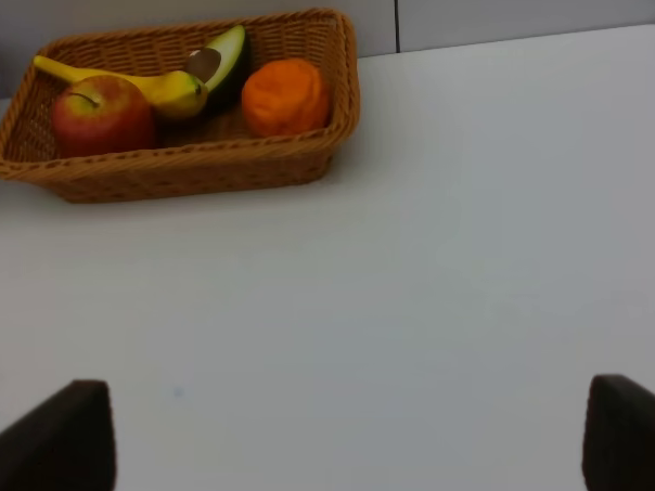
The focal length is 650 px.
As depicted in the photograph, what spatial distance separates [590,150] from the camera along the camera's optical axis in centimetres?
53.4

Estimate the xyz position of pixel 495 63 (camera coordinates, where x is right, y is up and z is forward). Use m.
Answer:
(0.161, 0.175, 0.631)

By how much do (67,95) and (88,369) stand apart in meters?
0.213

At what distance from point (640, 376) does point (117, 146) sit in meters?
0.401

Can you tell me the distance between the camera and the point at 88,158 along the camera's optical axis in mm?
493

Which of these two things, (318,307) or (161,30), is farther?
(161,30)

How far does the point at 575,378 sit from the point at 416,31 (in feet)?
1.266

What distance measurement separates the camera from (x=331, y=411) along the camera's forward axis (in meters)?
0.404

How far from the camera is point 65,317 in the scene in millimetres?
482

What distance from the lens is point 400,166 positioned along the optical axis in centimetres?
54.8

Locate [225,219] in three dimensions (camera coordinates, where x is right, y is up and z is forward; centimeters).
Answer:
(-8.3, 2.1, 53.0)

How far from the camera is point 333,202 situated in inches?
20.80

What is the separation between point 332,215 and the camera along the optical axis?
1.703ft

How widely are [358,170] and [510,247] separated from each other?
0.146 m

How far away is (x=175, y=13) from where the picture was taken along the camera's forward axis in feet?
2.033

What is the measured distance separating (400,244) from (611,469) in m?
0.383

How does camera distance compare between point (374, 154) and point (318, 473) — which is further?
point (374, 154)

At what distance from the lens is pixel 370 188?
0.535m

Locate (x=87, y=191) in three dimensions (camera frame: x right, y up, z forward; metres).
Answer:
(-0.194, 0.044, 0.532)

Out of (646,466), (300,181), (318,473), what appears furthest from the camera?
(300,181)

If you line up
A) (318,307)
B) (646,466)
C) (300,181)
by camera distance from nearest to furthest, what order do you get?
1. (646,466)
2. (318,307)
3. (300,181)

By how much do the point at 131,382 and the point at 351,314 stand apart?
0.153m
